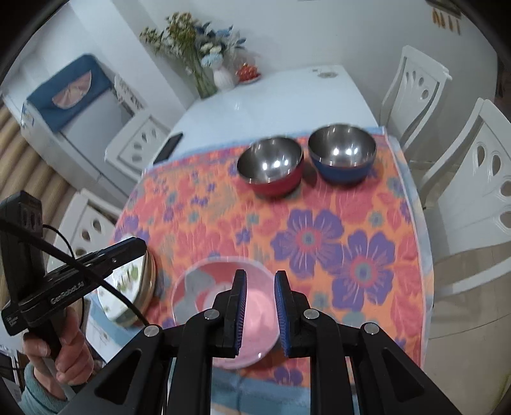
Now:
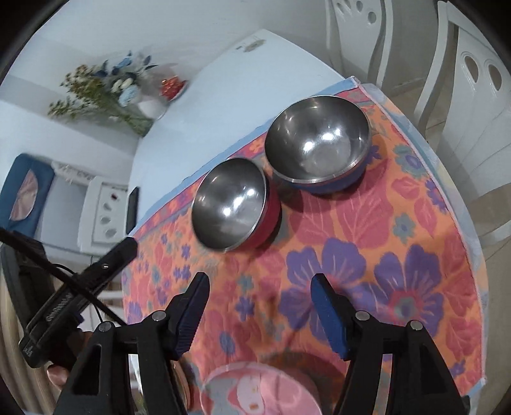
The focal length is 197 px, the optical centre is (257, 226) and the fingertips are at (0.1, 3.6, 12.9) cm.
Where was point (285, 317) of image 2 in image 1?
[273, 250]
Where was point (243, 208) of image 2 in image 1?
[276, 171]
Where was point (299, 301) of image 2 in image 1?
[289, 242]
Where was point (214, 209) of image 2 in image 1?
[258, 160]
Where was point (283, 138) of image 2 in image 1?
[322, 139]
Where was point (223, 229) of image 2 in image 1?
[257, 176]
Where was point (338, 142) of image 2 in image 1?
[353, 157]
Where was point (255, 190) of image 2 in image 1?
[290, 162]
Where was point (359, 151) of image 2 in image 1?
[362, 162]
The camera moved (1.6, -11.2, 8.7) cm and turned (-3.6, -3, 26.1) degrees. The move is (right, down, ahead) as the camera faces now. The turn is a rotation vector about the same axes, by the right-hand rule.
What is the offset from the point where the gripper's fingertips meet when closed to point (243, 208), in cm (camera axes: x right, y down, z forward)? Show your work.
Match in image 1: (276, 171)
Lens distortion: small
Without the rotation = (276, 171) rotated by (3.6, 3, -26.1) degrees = (257, 152)
Disparity in y = 152 − 208 = -56 px
Pixels from centre = 152 − 226 = -74 px
Depth = (focal length × move down − pixels from centre × move ahead) ÷ disparity = (197 × (-11.2) − (-74) × 8.7) ÷ (-56) = (-2206.4 − (-643.8)) ÷ (-56) = -1562.6 ÷ (-56) = 27.9 cm
Right of the camera = (x − centre x) × depth ÷ focal length = (243 − 257) × 27.9 ÷ 197 = -2.0 cm
Down from the camera = (y − centre y) × depth ÷ focal length = (208 − 226) × 27.9 ÷ 197 = -2.5 cm
Offset = (right, down, depth) − fingertips = (-2.0, -2.5, 27.9) − (0.1, 3.6, 12.9) = (-2.1, -6.1, 15.0) cm
Between the fingers? no
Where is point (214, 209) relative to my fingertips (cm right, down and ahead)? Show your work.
Match in image 1: (258, 160)
Lens distortion: small
Without the rotation = (258, 160) rotated by (3.6, 3, -26.1) degrees = (236, 151)
Disparity in y = 151 − 209 = -58 px
Pixels from centre = 151 − 226 = -75 px
Depth = (focal length × move down − pixels from centre × move ahead) ÷ disparity = (197 × (-11.2) − (-75) × 8.7) ÷ (-58) = (-2206.4 − (-652.5)) ÷ (-58) = -1553.9 ÷ (-58) = 26.8 cm
Right of the camera = (x − centre x) × depth ÷ focal length = (214 − 257) × 26.8 ÷ 197 = -5.8 cm
Down from the camera = (y − centre y) × depth ÷ focal length = (209 − 226) × 26.8 ÷ 197 = -2.3 cm
Offset = (right, down, depth) − fingertips = (-5.8, -2.3, 26.8) − (0.1, 3.6, 12.9) = (-5.9, -5.9, 13.9) cm
Between the fingers? no
